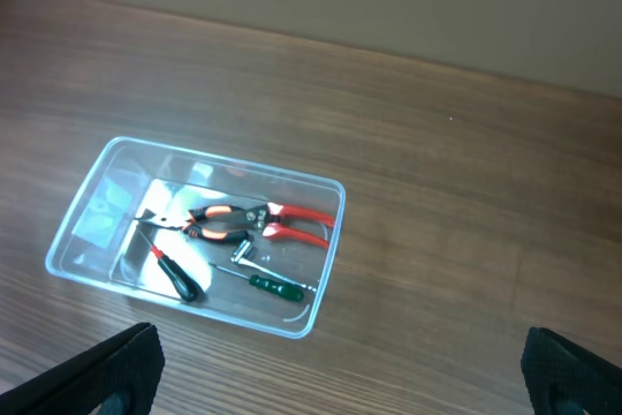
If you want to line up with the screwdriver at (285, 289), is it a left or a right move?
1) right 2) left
2
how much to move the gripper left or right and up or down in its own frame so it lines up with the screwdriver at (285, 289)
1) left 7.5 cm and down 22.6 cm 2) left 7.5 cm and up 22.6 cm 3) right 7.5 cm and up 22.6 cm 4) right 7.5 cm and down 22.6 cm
1
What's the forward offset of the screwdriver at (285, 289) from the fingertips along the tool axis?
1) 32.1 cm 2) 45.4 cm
1
